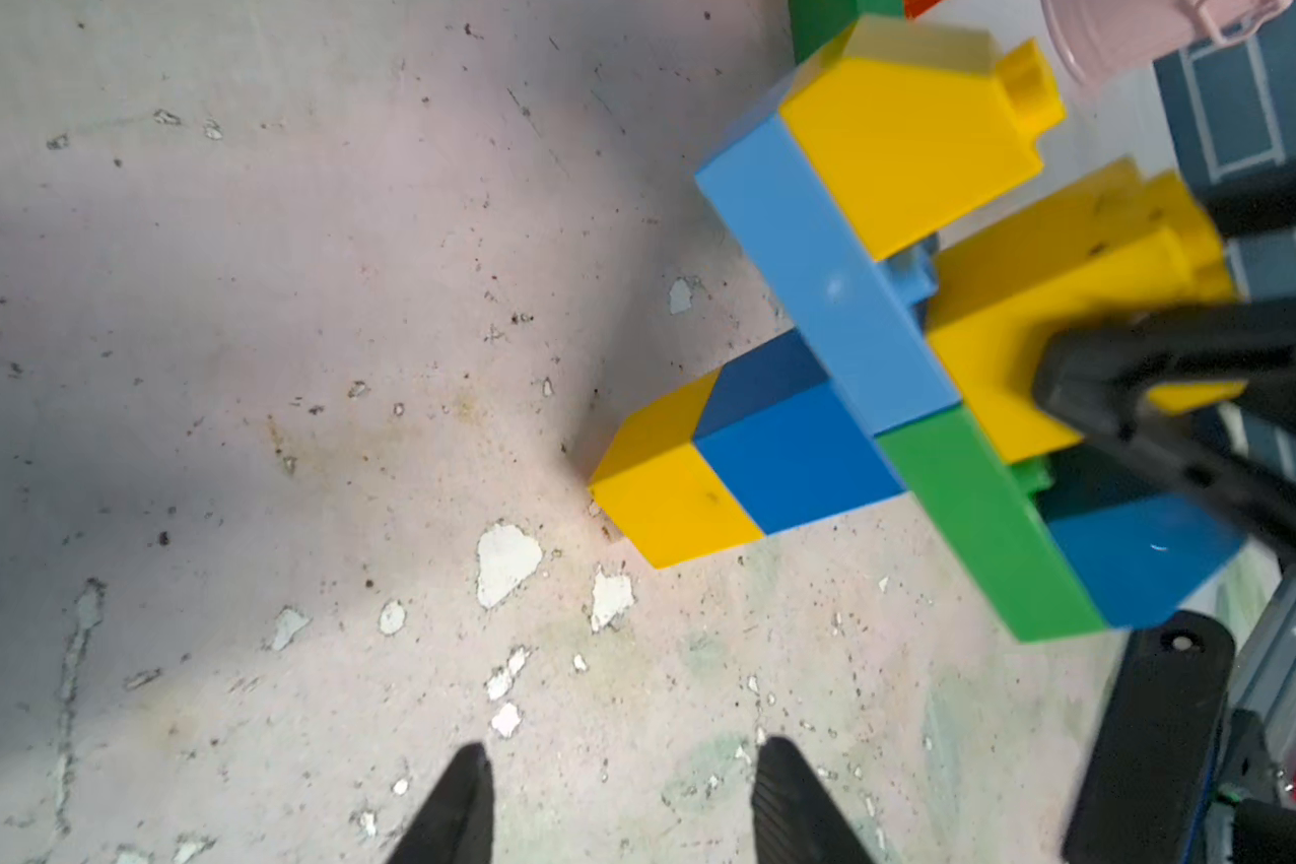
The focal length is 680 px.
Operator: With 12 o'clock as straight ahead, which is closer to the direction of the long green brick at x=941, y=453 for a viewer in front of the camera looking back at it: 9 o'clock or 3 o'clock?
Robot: 9 o'clock
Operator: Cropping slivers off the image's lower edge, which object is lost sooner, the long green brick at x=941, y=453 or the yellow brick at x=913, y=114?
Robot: the long green brick
